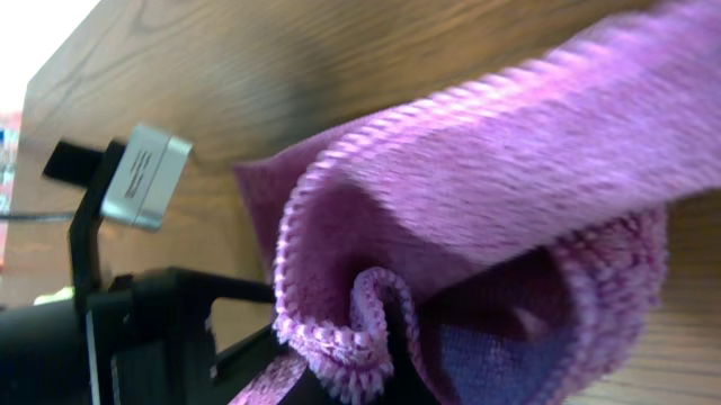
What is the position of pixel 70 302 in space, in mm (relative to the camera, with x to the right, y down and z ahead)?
(-110, 39, 139)

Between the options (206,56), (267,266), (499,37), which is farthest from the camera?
(206,56)

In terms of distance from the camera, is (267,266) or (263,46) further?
(263,46)

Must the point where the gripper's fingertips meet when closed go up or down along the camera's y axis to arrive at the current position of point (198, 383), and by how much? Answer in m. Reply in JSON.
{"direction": "down", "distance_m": 0.040}

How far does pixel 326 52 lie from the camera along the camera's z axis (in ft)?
0.753

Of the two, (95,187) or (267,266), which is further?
(267,266)

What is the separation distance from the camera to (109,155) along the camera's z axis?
0.474 feet

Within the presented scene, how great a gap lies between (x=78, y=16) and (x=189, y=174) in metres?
0.458

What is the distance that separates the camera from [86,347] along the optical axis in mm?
128

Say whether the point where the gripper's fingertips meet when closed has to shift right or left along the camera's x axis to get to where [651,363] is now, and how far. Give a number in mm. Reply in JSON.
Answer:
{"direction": "right", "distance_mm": 100}

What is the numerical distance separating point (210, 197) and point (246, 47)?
0.395 feet

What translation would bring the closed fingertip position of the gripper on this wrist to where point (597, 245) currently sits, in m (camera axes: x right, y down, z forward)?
(0.071, -0.022, 0.012)

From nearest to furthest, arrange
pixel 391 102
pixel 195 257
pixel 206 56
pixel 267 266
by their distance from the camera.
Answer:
pixel 391 102
pixel 267 266
pixel 195 257
pixel 206 56

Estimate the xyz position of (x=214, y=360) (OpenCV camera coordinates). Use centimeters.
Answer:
(-6.3, 7.1, 16.0)

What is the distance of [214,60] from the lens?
30.8 centimetres

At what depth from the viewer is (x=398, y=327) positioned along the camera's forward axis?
92mm

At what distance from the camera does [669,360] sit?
0.392ft

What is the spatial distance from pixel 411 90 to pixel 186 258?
229mm

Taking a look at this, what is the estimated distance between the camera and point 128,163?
5.80 inches

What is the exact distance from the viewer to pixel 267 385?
0.172m

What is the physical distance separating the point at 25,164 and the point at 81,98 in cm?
27.8

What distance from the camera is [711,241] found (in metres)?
0.117

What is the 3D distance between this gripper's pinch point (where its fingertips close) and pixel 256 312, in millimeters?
167

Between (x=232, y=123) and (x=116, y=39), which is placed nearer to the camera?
(x=232, y=123)

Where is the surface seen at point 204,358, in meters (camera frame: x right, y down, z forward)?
(-0.065, 0.067, 0.155)

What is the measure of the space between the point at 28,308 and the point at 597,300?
0.195m

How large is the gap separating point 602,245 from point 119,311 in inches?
6.11
